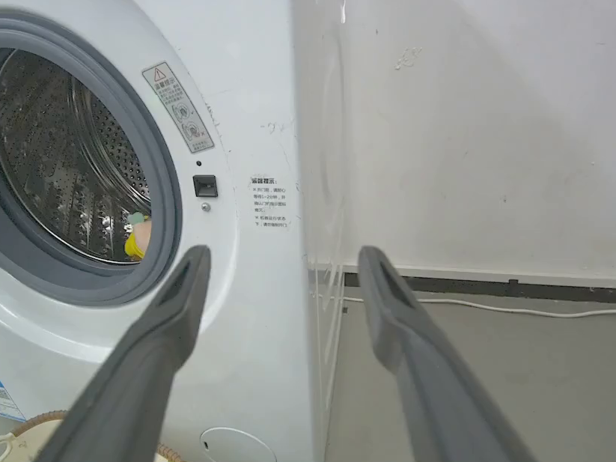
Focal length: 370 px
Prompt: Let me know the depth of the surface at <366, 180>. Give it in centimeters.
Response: 85.9 centimeters

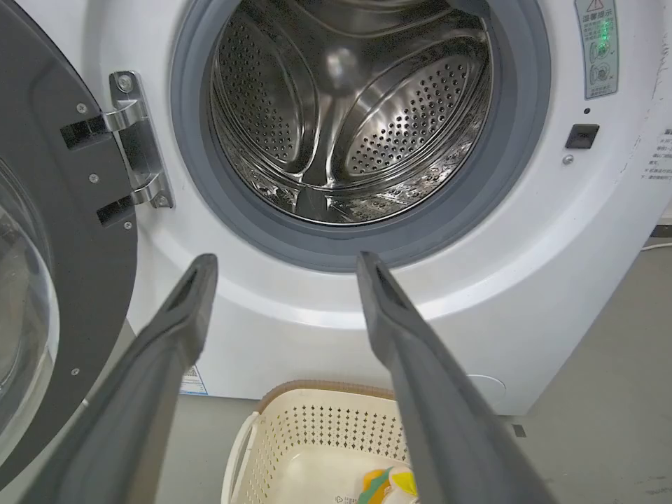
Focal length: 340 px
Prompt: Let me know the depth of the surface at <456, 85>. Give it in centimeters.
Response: 63.9 centimeters

